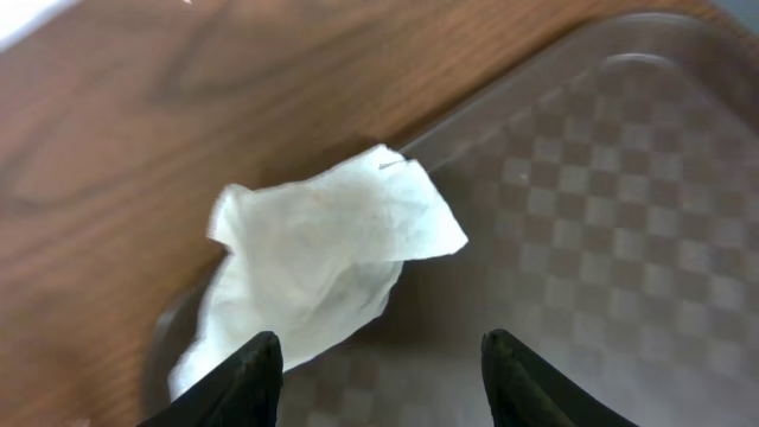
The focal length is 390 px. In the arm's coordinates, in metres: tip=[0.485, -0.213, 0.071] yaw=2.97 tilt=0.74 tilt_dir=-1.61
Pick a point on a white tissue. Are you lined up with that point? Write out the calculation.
White tissue: at (320, 235)
Spot straight below the gripper: (399, 339)
Gap right in the picture ≈ -0.029 m
Gap up in the picture ≈ 0.040 m
Picture right, in the arm's axes = (cos(yaw), sin(yaw)) = (cos(2.97), sin(2.97)) = (-0.985, 0.171)
Picture up, in the arm's axes = (-sin(yaw), cos(yaw)) = (-0.171, -0.985)
Move = gap right × picture right + gap up × picture up = -0.029 × (-0.985, 0.171) + 0.040 × (-0.171, -0.985) = (0.022, -0.044) m
Target = tip + move = (0.485, -0.213) + (0.022, -0.044) = (0.507, -0.257) m
Distance to move = √(0.022² + (-0.044)²) = 0.049 m
Lined up (within 0.02 m)? 0.049 ≥ 0.02, so no
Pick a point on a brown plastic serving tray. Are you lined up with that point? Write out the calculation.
Brown plastic serving tray: at (591, 161)
Spot straight below the gripper: (399, 339)
Gap right in the picture ≈ 0.087 m
Gap up in the picture ≈ 0.077 m
Picture right, in the arm's axes = (cos(yaw), sin(yaw)) = (cos(2.97), sin(2.97)) = (-0.985, 0.171)
Picture up, in the arm's axes = (-sin(yaw), cos(yaw)) = (-0.171, -0.985)
Move = gap right × picture right + gap up × picture up = 0.087 × (-0.985, 0.171) + 0.077 × (-0.171, -0.985) = (-0.099, -0.061) m
Target = tip + move = (0.485, -0.213) + (-0.099, -0.061) = (0.386, -0.274) m
Distance to move = √((-0.099)² + (-0.061)²) = 0.116 m
Lined up (within 0.02 m)? 0.116 ≥ 0.02, so no
